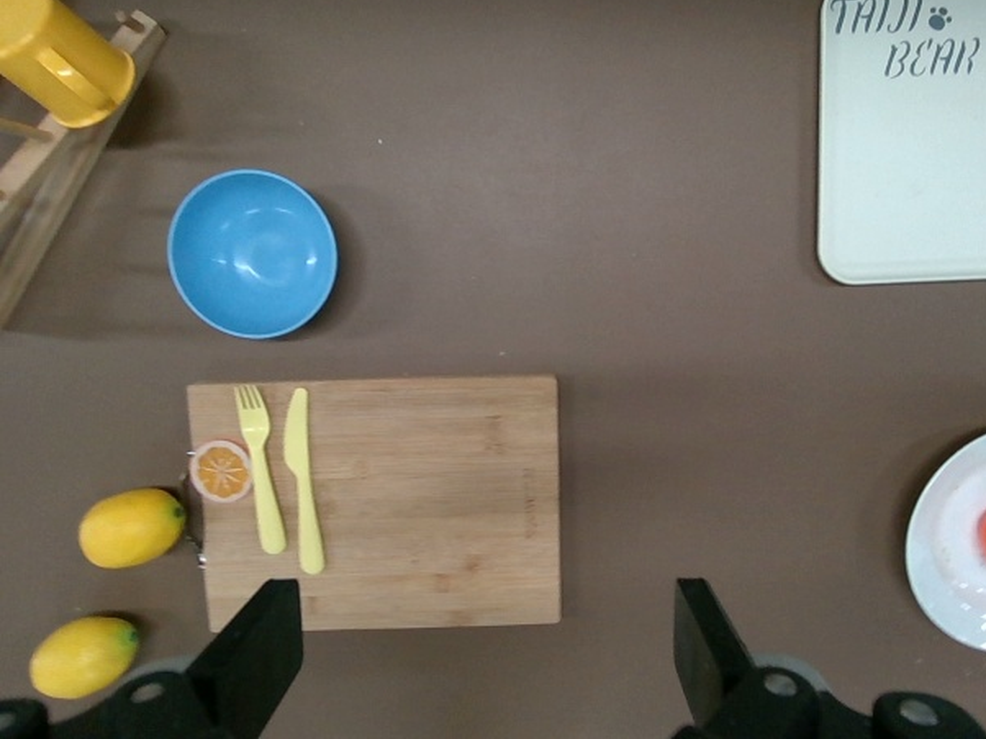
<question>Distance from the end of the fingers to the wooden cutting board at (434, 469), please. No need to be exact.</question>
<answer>Around 42 cm.</answer>
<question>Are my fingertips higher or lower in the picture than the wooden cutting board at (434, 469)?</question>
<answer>Lower.</answer>
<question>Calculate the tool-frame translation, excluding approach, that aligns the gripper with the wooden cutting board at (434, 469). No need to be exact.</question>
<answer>Left by 8 cm and down by 8 cm.</answer>
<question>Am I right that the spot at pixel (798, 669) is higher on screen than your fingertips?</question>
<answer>No.</answer>
